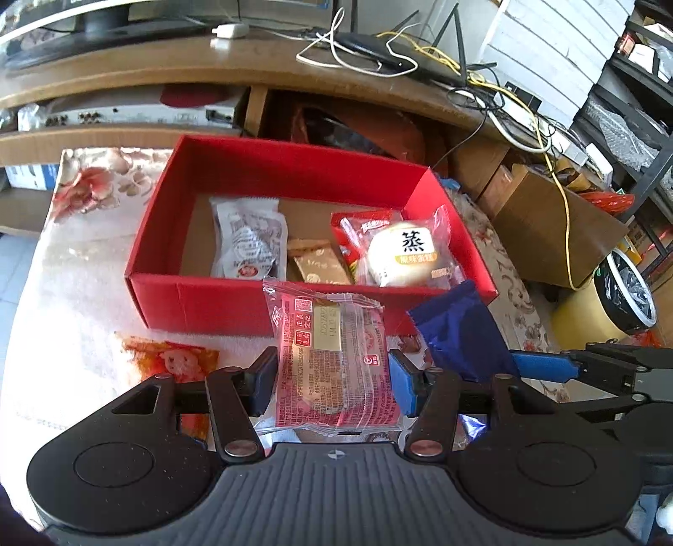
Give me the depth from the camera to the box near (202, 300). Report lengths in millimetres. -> 189 mm
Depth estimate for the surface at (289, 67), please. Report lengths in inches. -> 11.8 in
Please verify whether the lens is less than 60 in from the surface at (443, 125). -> Yes
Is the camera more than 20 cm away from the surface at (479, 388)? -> No
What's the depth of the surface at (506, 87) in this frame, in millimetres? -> 574 mm
